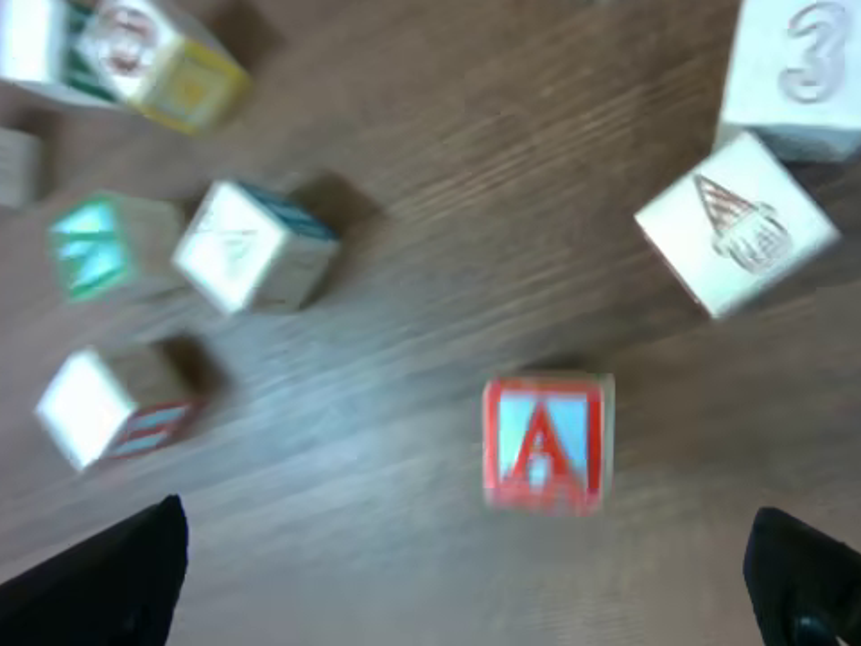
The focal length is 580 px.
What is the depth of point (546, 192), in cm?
17.1
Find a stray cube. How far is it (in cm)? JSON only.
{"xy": [817, 56], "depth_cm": 12.1}
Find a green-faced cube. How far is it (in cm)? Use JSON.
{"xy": [115, 235], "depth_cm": 18.9}
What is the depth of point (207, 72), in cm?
19.3
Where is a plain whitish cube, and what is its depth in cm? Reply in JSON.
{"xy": [736, 225], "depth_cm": 12.8}
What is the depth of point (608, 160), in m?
0.165
